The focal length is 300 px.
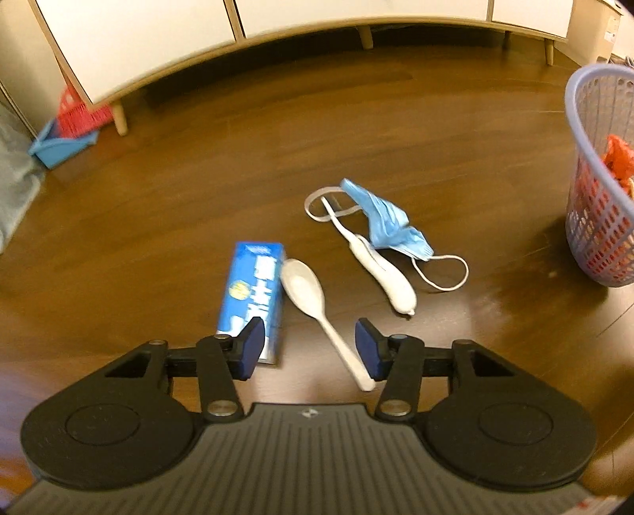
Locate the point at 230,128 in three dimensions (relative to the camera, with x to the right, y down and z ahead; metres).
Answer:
(-0.152, -0.235, 0.459)

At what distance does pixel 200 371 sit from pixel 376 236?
0.777ft

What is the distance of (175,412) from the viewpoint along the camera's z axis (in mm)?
56

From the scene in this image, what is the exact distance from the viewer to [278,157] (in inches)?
15.70

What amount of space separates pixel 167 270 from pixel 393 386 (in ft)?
1.049

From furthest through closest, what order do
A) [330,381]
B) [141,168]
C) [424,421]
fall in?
[141,168]
[330,381]
[424,421]

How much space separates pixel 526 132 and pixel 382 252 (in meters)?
0.401

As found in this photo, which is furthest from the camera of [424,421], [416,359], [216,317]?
[216,317]

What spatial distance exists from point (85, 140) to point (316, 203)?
2.330ft

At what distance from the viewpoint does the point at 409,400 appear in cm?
6.4

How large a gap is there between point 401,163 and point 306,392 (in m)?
0.303

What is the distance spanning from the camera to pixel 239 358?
95mm

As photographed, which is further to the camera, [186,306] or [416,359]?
[186,306]

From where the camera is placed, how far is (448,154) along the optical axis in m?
0.375

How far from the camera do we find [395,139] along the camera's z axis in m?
0.397

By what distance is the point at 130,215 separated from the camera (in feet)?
1.247

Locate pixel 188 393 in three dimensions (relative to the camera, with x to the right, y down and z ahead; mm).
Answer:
(-127, 126, 247)

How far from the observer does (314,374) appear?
9.74 inches

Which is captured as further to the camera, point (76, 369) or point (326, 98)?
point (326, 98)

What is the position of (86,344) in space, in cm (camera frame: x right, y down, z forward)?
(-29.4, 10.2, 27.7)

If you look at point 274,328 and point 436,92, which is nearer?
point 274,328

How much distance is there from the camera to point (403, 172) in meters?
0.361

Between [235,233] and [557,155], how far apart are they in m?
0.546
